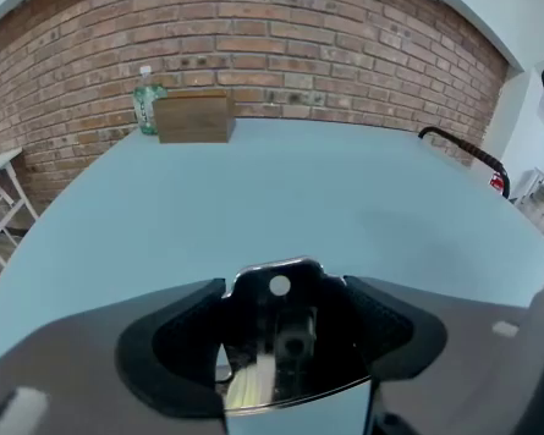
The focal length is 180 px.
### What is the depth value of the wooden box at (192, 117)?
385 millimetres.

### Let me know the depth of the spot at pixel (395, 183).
357 millimetres.

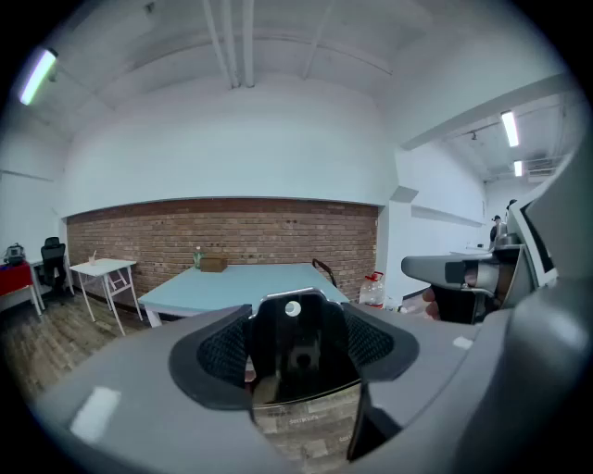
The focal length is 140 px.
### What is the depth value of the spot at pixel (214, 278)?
948 millimetres.

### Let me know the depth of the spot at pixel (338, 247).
1517 millimetres.

